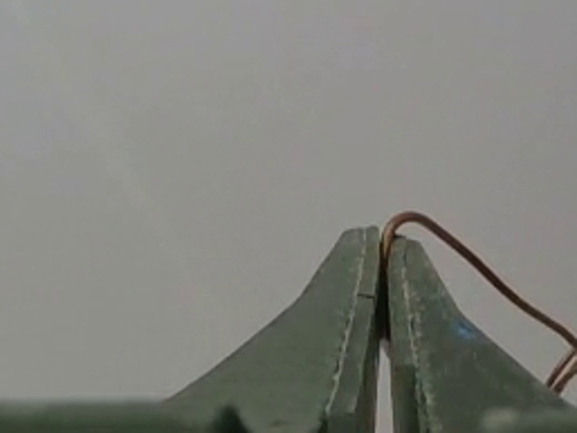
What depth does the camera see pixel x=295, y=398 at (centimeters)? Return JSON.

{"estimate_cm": 8.1}

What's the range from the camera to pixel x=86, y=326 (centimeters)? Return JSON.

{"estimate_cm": 63.2}

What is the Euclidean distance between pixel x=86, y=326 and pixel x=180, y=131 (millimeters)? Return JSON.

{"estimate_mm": 150}

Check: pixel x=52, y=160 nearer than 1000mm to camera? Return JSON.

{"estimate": true}

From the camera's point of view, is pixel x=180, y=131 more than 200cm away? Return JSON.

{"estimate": false}

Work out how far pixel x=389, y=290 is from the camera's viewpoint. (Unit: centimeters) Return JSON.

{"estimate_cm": 12.0}

